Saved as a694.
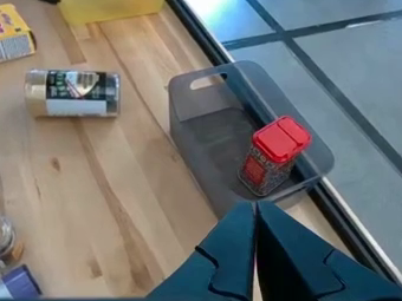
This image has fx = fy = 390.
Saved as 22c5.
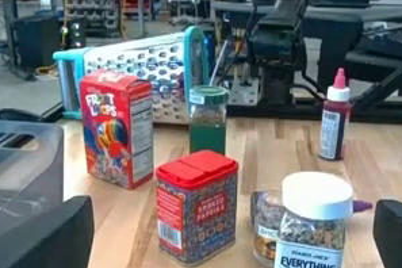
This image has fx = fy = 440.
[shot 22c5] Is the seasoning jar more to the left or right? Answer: right
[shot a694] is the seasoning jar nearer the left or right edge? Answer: left
